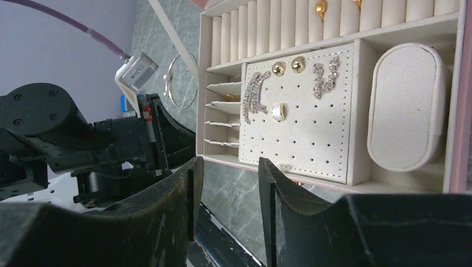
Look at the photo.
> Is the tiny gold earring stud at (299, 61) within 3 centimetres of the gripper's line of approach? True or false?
false
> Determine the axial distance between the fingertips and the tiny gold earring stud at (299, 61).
about 8.5 centimetres
